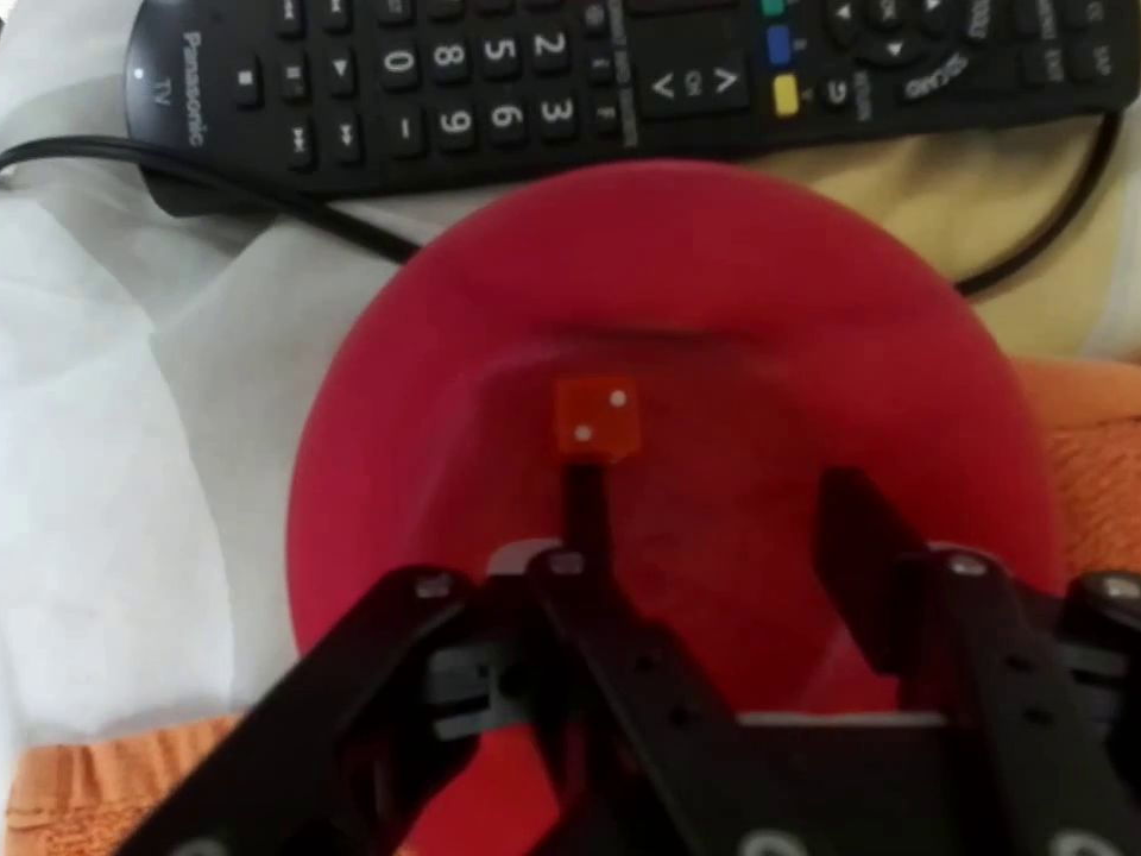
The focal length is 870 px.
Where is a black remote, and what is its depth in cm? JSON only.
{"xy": [493, 107], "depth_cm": 18.1}
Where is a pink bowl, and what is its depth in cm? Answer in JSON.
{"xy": [672, 239], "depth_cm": 16.2}
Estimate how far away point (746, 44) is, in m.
0.181
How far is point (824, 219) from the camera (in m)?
0.152
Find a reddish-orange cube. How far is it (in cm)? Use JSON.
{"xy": [597, 415], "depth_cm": 17.0}
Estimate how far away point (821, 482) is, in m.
0.161
